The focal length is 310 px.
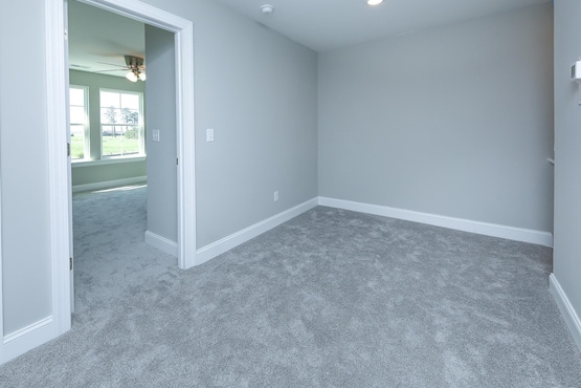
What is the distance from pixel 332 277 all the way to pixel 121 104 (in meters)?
6.90

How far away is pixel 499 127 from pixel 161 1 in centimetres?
356

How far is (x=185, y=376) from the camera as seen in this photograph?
152 centimetres

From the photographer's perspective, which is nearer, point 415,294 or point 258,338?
point 258,338

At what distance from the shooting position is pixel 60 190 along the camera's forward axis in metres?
1.74

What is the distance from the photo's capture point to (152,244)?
325 centimetres

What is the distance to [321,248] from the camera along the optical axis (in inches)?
126

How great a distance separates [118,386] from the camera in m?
1.45

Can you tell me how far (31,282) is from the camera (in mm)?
1688

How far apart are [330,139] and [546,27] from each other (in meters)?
2.67

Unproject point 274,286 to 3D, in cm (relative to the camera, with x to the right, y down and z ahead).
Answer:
(-13, 72, 241)

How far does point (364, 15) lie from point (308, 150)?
192 centimetres

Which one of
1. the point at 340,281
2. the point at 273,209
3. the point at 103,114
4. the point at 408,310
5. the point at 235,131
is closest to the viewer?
the point at 408,310

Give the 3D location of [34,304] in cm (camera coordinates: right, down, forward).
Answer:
(-144, 62, 170)

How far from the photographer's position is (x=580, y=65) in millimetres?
1616

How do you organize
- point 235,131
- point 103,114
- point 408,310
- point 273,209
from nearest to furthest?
point 408,310 → point 235,131 → point 273,209 → point 103,114

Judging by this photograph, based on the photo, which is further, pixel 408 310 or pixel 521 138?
pixel 521 138

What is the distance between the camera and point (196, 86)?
8.57 feet

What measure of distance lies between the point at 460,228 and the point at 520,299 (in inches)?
64.6

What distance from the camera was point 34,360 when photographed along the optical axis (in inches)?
63.5

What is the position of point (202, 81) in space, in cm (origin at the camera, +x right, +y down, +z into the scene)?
(-79, -101, 267)

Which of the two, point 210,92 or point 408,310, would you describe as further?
point 210,92

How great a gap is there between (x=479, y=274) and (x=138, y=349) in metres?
2.59
